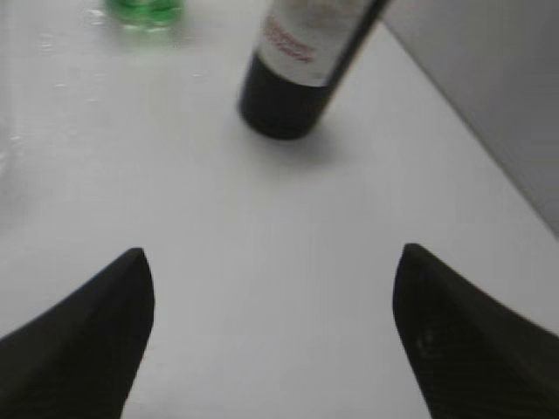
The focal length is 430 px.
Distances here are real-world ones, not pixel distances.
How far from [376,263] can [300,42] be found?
13.4cm

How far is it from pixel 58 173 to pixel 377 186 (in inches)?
7.58

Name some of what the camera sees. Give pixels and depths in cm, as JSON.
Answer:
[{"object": "wine bottle", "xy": [301, 65], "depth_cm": 24.9}]

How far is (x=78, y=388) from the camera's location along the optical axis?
0.08 meters

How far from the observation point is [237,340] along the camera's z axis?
0.21 meters

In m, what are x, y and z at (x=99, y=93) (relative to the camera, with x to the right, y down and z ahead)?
(-0.114, -0.062, 0.269)

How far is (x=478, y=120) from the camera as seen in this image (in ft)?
1.16

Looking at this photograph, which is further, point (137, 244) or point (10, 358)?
point (137, 244)

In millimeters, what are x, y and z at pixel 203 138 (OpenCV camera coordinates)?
(-49, -35, 270)

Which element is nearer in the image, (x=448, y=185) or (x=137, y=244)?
(x=137, y=244)

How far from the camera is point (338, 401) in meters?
0.21

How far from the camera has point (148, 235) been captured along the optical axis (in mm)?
225

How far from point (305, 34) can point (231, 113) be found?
0.08 m

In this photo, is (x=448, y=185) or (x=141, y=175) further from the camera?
(x=448, y=185)

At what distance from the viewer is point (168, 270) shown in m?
0.22

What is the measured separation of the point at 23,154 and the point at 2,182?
0.065 ft

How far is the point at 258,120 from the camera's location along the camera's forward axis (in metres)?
0.28

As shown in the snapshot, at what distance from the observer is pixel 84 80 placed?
273 millimetres
